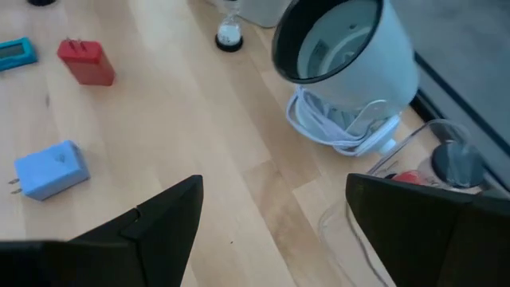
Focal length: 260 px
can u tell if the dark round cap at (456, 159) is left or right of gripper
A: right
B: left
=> A
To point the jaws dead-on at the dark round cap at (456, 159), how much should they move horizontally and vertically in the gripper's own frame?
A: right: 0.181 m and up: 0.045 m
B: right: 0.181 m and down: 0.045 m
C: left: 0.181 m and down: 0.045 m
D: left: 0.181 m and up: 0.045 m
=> B
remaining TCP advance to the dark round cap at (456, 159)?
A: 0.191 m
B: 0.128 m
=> B
